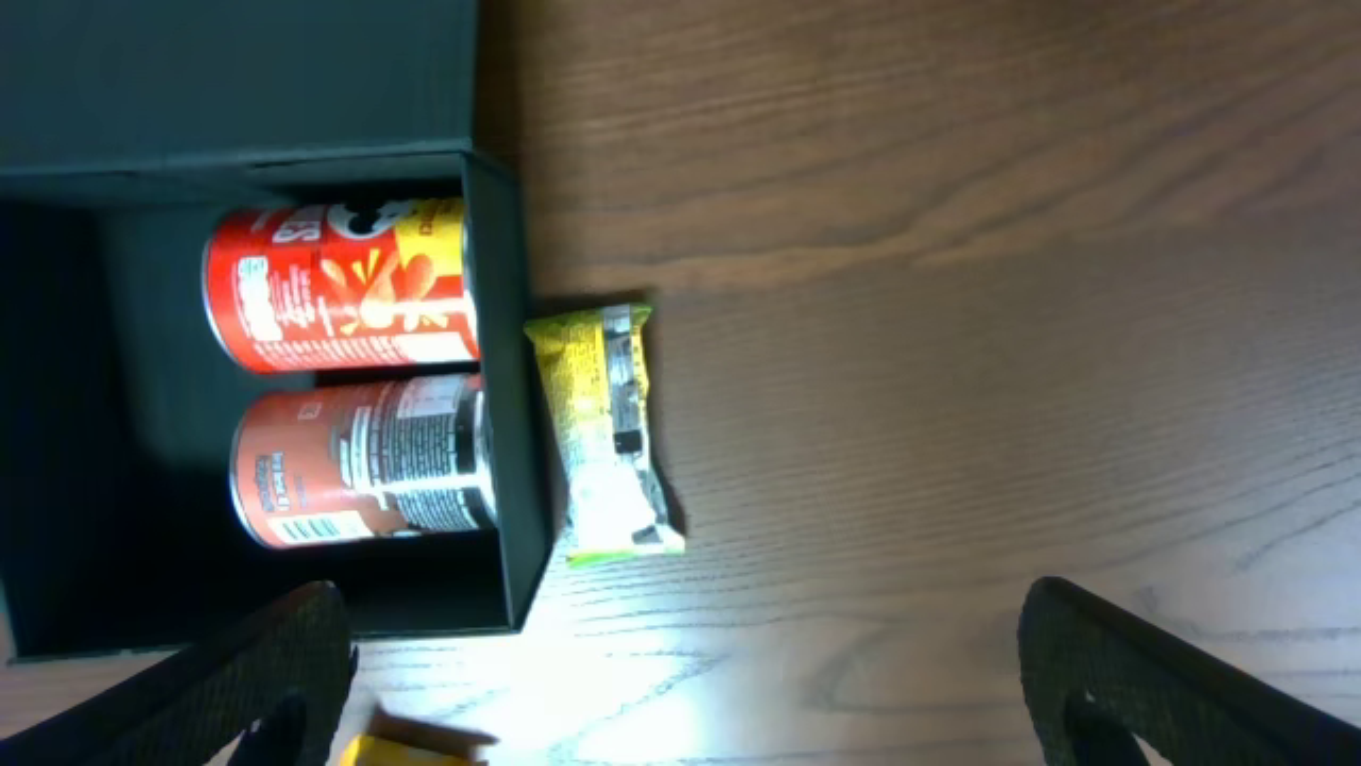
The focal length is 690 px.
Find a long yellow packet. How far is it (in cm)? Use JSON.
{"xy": [587, 341], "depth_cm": 30.8}
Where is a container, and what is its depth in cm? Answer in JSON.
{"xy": [332, 277], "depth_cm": 25.4}
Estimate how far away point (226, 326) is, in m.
0.26
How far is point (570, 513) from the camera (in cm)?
32.2
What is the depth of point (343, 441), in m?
0.27
